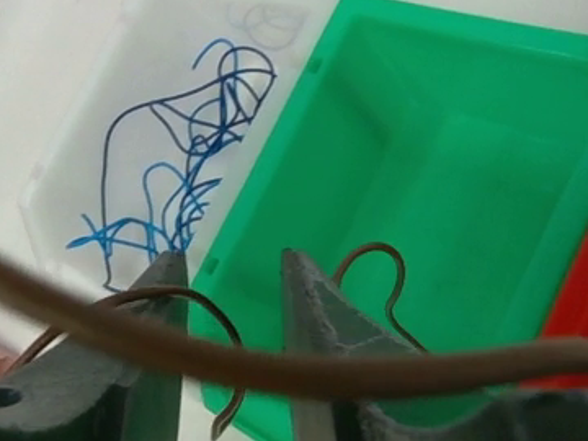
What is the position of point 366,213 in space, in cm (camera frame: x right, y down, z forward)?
(3.3, -0.4, 33.3)

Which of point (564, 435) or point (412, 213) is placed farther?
point (412, 213)

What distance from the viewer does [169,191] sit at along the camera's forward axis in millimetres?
382

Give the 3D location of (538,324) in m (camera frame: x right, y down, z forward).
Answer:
(0.071, 0.030, 0.214)

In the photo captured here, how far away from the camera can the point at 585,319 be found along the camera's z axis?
8.21 inches

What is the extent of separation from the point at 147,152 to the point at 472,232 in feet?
0.565

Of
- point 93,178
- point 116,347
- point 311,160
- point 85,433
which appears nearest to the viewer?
point 85,433

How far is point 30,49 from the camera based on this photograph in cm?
50.5

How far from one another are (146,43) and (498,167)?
0.182 m

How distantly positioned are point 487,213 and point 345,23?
0.102 m

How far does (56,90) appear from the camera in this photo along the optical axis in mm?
475

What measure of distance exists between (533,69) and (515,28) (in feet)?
0.053

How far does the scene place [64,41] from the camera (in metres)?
0.489

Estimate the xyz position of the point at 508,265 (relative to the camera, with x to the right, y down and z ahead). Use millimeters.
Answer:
(87, 18, 298)

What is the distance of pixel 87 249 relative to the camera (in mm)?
362

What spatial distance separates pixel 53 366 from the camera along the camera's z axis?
8.4 centimetres

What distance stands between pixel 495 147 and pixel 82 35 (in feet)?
1.004

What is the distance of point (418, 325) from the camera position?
30.6 centimetres

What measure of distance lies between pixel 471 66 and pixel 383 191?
0.263 feet

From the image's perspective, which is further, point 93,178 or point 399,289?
point 93,178

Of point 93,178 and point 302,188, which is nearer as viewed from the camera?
point 302,188

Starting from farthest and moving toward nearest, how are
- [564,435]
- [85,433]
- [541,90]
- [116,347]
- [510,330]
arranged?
[541,90], [510,330], [116,347], [85,433], [564,435]

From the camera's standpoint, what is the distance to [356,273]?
32.7 centimetres
